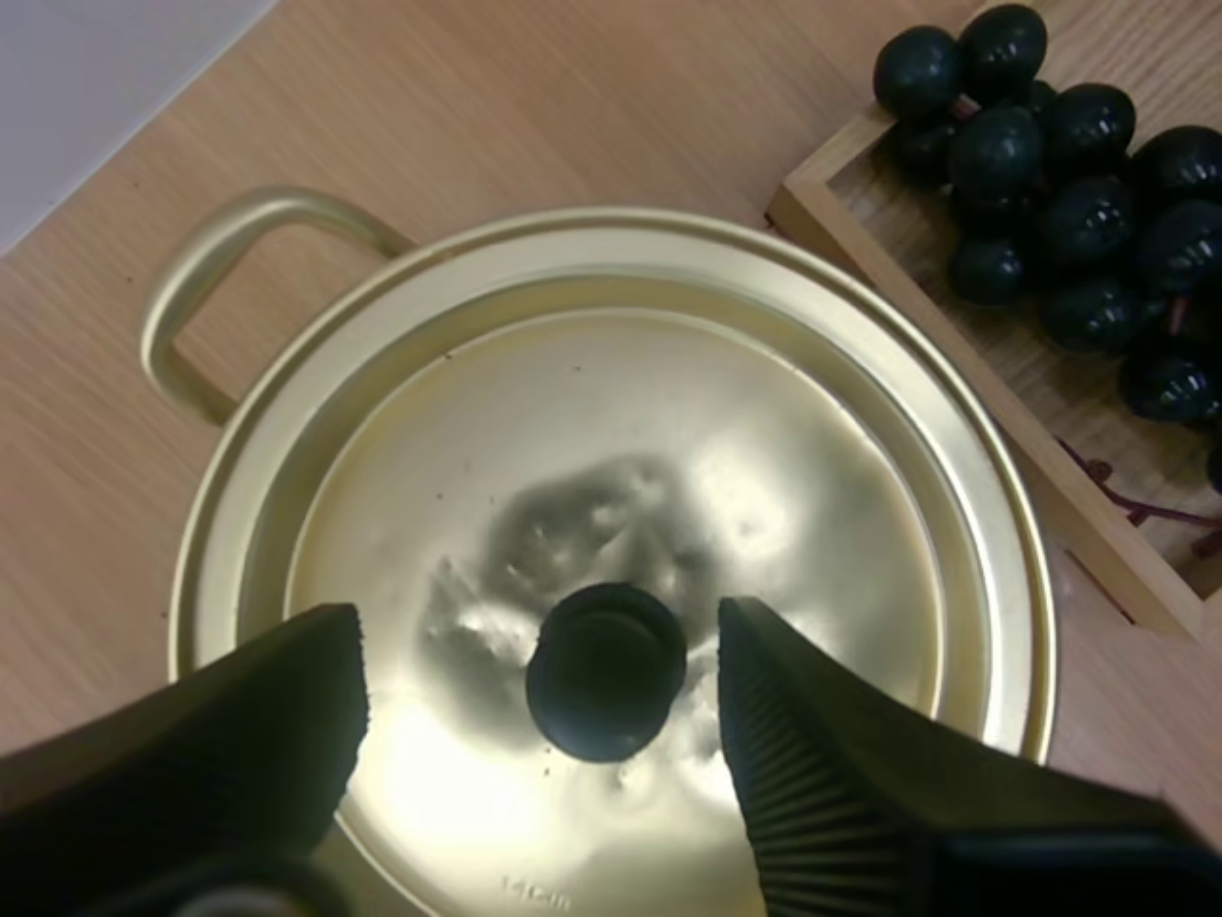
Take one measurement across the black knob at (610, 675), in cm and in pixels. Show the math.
Physical size: about 2.4 cm
Edge pixels: (536, 638), (671, 706)
Apparent size = sqrt((671 - 536)^2 + (706 - 638)^2) = 151 px
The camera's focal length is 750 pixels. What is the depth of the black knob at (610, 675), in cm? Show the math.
Depth = focal length * physical size / apparent size = 750 * 2.4 / 151 = 11.9 cm
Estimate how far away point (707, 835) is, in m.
0.144
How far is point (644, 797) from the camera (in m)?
0.143
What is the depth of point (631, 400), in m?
0.146
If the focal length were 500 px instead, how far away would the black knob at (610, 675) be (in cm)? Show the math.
Depth = focal length * physical size / apparent size = 500 * 2.4 / 151 = 7.9 cm
